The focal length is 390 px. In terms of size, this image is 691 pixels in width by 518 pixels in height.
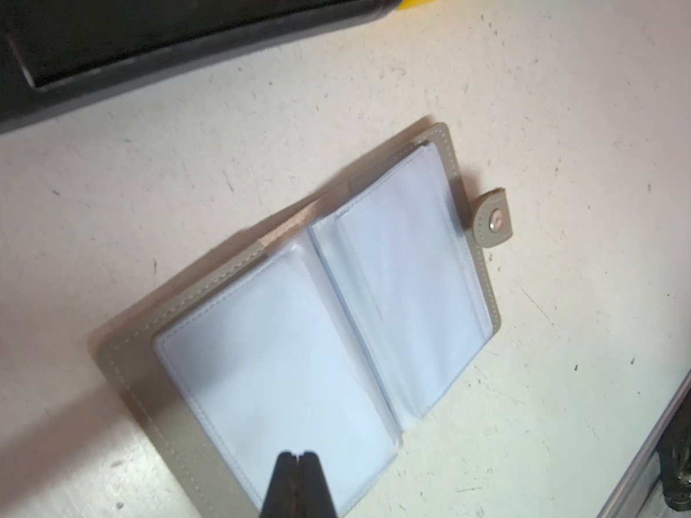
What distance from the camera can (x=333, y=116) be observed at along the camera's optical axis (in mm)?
144

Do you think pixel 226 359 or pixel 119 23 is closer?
pixel 119 23

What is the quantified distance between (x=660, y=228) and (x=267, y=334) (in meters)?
0.348

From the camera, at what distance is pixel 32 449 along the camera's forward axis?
0.093 metres

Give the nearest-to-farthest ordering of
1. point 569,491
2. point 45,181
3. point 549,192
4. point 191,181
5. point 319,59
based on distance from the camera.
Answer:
1. point 45,181
2. point 191,181
3. point 319,59
4. point 549,192
5. point 569,491

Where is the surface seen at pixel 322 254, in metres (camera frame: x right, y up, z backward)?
(-0.009, 0.001, -0.135)

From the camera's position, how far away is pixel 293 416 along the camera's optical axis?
13.4 centimetres

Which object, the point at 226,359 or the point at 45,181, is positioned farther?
the point at 226,359

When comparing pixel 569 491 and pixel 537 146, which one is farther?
pixel 569 491

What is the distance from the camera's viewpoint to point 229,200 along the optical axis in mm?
121

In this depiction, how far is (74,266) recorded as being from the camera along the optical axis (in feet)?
0.314

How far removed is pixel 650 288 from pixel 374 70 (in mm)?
303

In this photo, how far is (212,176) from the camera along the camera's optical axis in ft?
0.384

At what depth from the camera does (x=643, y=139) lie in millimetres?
310

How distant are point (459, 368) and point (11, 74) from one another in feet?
0.602

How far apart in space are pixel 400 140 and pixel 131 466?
0.484 ft

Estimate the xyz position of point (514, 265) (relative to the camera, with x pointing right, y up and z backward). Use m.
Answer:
(0.089, -0.004, -0.224)

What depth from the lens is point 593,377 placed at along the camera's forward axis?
0.289 m

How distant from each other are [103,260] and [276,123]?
0.069m

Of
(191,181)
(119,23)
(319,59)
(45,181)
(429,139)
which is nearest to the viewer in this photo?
(119,23)

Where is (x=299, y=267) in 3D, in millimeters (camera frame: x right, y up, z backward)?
(-16, -3, -131)

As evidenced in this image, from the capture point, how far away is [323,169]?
0.469 feet

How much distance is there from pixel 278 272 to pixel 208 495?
7.3 centimetres
